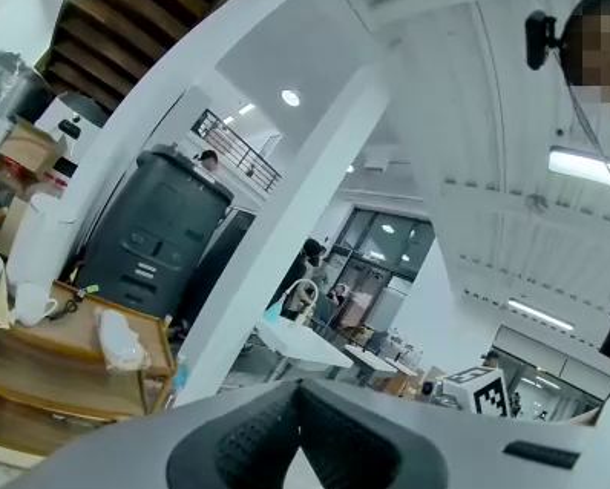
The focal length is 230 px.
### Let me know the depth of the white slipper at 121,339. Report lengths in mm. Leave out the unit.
473

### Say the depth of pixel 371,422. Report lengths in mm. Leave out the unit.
64

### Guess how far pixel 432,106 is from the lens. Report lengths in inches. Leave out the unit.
67.9

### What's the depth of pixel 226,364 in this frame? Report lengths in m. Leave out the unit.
1.099

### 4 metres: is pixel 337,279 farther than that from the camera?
Yes.

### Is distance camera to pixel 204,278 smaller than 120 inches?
Yes.

